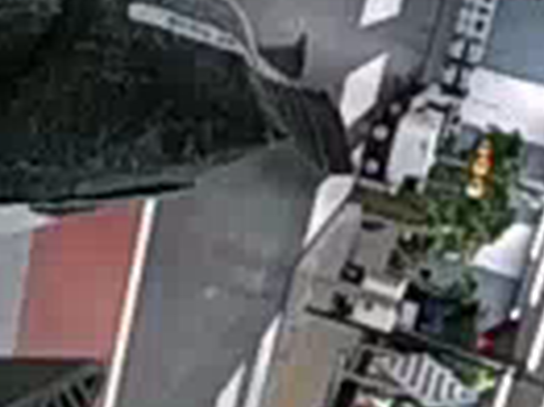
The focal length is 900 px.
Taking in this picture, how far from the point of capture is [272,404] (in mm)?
6565

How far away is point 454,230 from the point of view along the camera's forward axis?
24.744ft

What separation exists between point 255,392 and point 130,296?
2908mm

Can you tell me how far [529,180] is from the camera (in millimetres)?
7661

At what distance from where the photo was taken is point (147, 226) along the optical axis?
11.264 feet

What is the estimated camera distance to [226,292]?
15.471 ft

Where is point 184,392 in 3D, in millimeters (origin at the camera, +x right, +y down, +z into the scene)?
(-397, 914, 4524)

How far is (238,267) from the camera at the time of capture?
479.4cm

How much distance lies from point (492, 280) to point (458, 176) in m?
1.041

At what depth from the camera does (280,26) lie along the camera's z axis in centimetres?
400.7

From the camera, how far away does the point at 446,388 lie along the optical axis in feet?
23.850

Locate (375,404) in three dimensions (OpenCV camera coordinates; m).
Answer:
(0.886, 1.671, 7.502)

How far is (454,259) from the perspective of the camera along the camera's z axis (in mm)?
7600

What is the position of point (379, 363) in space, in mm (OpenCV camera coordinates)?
(901, 1299, 7329)
